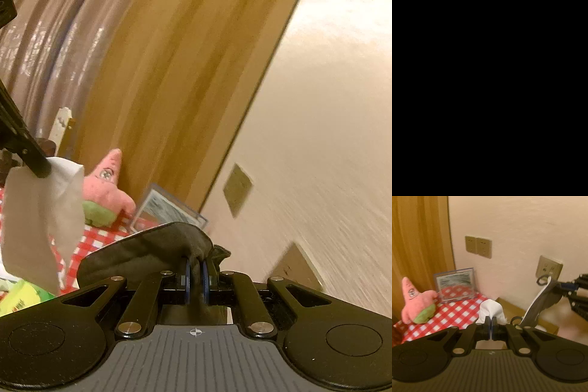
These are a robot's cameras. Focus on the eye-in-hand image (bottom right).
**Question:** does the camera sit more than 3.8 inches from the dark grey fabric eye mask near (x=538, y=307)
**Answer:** Yes.

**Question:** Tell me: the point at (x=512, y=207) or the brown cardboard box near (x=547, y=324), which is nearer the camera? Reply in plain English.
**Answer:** The point at (x=512, y=207), it seems.

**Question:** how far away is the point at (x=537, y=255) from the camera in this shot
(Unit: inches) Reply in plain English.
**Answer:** About 13.2 inches from the camera.

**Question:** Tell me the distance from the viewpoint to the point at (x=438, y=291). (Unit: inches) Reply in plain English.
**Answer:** Looks like 22.3 inches.

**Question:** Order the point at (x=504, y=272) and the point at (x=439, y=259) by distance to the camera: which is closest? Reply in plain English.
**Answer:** The point at (x=504, y=272) is nearer.

